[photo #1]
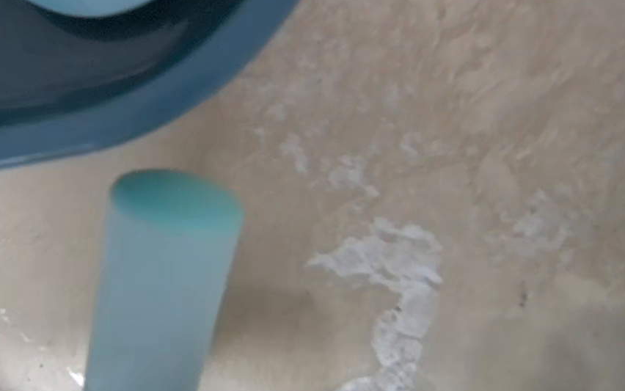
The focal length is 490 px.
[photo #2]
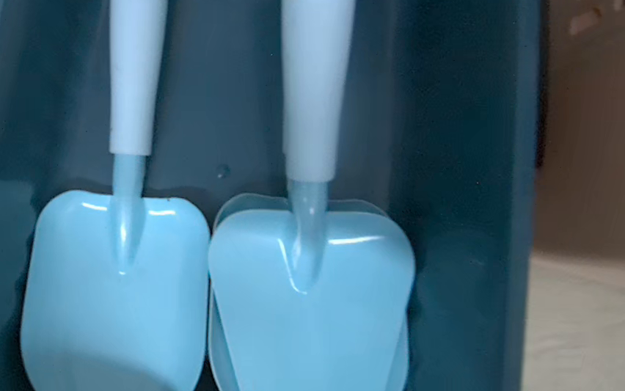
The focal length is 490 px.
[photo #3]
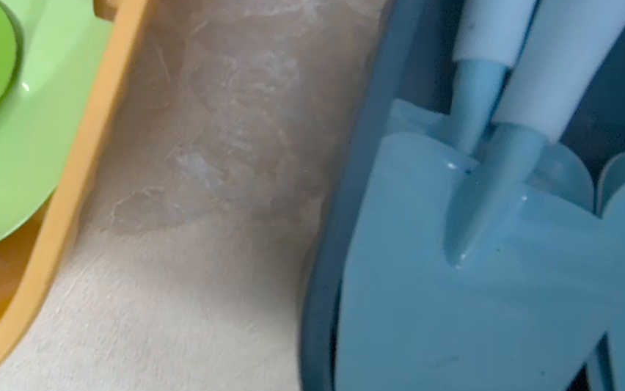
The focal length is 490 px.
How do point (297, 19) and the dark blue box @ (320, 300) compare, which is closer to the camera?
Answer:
the dark blue box @ (320, 300)
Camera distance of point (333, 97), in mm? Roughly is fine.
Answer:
about 181 millimetres
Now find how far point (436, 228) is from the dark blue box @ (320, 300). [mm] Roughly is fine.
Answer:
about 72 millimetres
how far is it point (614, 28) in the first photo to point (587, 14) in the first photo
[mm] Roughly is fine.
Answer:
about 7 millimetres
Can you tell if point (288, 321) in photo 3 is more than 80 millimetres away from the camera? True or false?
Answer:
true
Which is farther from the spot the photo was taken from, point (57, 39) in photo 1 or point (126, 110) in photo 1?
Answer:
point (57, 39) in photo 1
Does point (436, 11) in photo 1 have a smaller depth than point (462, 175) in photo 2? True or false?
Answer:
true
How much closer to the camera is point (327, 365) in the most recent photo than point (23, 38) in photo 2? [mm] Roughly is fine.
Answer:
40 millimetres
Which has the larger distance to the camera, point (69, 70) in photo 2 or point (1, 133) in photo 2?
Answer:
point (69, 70) in photo 2
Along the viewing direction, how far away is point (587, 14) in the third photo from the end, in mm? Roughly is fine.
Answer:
about 150 millimetres
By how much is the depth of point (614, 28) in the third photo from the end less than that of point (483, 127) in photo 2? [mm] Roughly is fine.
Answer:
28 millimetres
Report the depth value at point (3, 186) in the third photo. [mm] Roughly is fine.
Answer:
about 144 millimetres
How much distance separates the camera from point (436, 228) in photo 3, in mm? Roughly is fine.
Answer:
about 171 millimetres
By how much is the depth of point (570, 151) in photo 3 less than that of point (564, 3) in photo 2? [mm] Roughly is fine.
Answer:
49 millimetres
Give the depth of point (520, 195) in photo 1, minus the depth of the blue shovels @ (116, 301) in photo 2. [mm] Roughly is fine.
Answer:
-32 millimetres
